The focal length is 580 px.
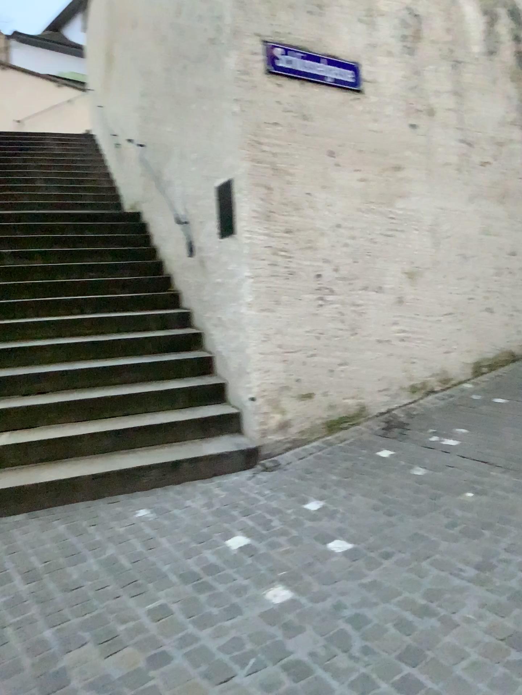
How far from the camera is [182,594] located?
2.37m

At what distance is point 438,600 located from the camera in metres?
2.24

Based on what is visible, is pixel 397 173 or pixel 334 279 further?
pixel 397 173

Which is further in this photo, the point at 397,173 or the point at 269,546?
the point at 397,173

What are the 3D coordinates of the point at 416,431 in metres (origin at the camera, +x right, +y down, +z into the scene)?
(1.11, 0.66, 4.11)

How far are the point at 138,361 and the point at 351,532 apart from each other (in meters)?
2.40

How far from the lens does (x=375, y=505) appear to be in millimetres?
3082

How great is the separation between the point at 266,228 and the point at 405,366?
5.48 feet

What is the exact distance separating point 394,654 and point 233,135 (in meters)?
3.25

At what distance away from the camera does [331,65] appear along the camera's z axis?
416cm

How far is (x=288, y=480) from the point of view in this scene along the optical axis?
138 inches

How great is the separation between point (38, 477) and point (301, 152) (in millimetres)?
2739

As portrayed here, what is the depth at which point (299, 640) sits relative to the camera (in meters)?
2.06

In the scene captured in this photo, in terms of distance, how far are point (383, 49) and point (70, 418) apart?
12.0 feet

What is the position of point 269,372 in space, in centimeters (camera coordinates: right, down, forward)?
(6, 21, 384)

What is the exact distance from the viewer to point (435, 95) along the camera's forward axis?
4.84 meters

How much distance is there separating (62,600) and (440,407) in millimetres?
3163

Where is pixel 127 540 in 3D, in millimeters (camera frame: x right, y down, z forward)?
(-655, 995, 2852)

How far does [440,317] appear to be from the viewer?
16.1 feet

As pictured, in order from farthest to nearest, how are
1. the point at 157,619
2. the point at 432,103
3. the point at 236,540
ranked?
the point at 432,103
the point at 236,540
the point at 157,619

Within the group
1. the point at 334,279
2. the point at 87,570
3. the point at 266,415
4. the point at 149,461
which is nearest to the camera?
the point at 87,570

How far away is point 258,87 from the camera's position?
386 centimetres
